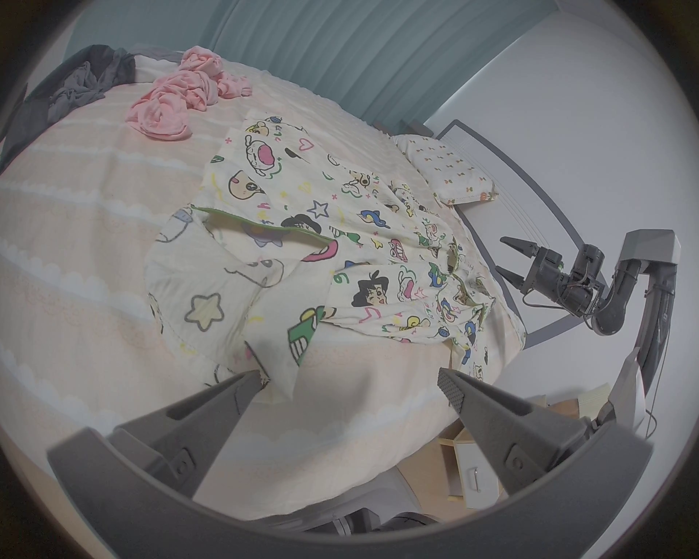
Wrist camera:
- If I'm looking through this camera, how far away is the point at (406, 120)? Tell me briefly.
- Approximately 51.1 in.
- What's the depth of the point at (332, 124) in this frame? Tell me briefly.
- Roughly 20.9 in.
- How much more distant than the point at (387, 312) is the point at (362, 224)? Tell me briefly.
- My estimate is 2.0 in.
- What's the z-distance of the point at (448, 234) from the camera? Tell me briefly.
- Somewhere near 16.6 in.
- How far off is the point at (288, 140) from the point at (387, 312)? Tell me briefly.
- My estimate is 11.1 in.
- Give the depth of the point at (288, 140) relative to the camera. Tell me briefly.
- 9.3 in from the camera.
